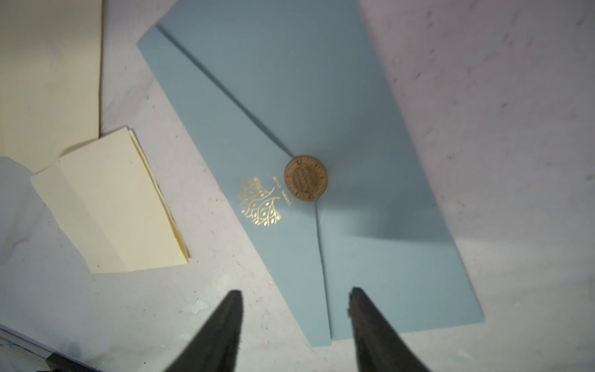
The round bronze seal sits 4.8 in from the camera.
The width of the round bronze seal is 1.0 in.
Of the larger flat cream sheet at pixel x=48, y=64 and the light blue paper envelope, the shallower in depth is the light blue paper envelope.
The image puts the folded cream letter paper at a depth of 7.0 in.
